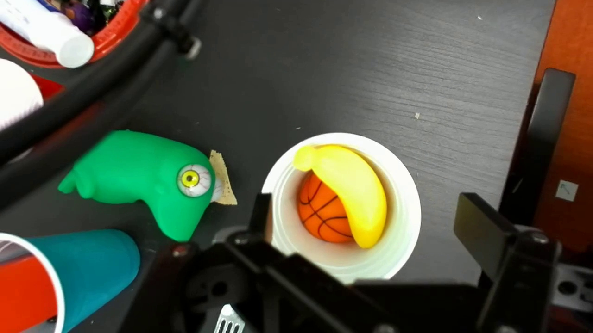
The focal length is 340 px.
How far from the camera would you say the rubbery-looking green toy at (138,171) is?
10.9 inches

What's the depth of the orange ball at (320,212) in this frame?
10.0 inches

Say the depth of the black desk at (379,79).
12.6 inches

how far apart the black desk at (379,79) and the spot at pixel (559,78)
35.7 inches

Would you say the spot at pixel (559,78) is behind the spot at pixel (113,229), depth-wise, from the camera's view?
Yes

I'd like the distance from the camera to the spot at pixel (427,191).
12.4 inches

